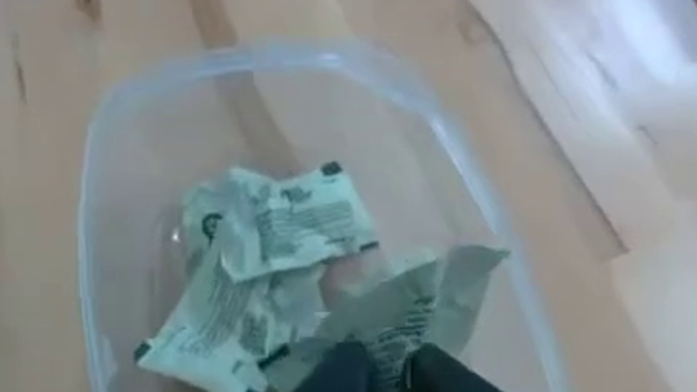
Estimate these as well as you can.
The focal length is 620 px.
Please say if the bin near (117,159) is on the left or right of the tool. Should be left.
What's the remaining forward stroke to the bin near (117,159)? The bin near (117,159): 103 millimeters.
